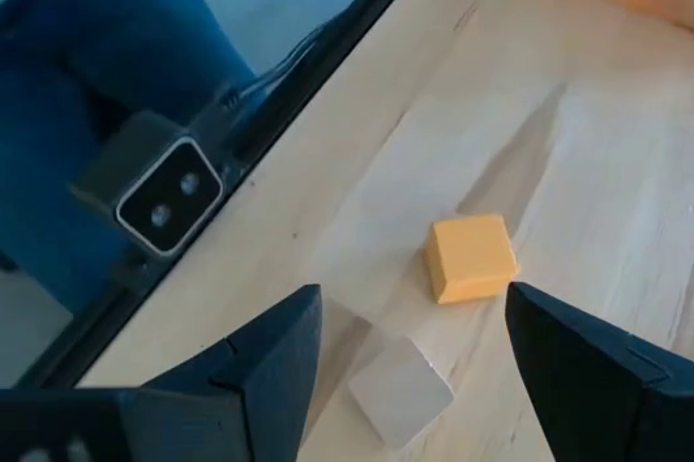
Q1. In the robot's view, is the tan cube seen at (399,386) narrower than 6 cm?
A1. Yes

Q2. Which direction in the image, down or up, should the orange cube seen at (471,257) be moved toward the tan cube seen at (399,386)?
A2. Down

